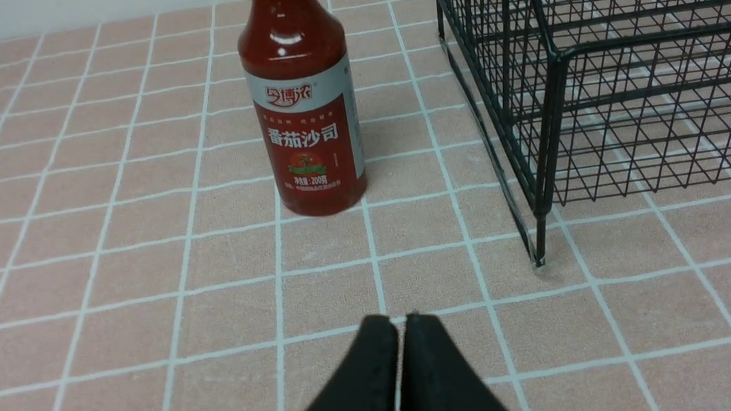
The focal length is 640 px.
The nearer to the camera, of the label at (306, 127) and the spot at (18, 122), is the label at (306, 127).
Straight-line distance, the spot at (224, 290) to the label at (306, 127): 9cm.
Between the spot at (258, 55) and the spot at (188, 63), the lens is nearest to the spot at (258, 55).
The picture puts the spot at (389, 215) at a depth of 34cm.
